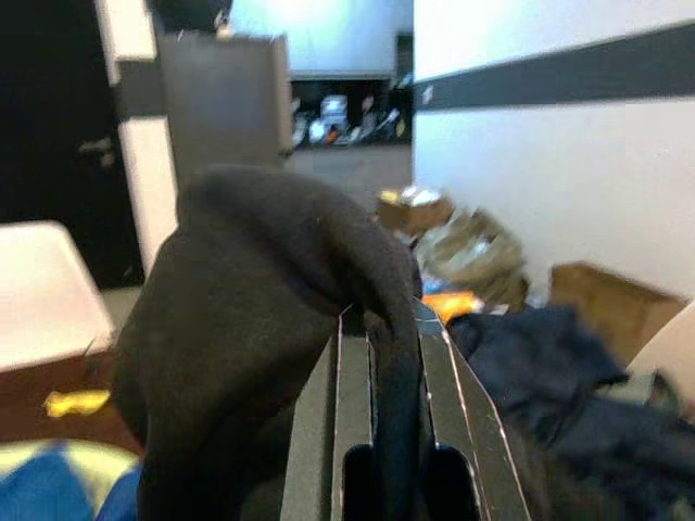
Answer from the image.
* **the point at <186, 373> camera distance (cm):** 11
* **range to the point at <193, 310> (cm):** 12
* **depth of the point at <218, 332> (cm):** 11
